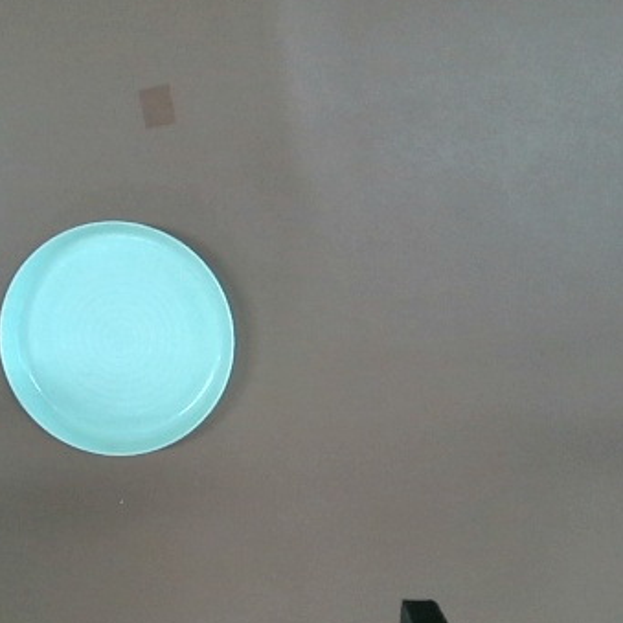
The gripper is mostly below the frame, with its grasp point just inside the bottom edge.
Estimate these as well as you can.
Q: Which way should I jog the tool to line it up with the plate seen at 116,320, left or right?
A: Confirmed: left.
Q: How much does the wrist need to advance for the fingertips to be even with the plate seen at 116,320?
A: The plate seen at 116,320: 41.0 centimetres.
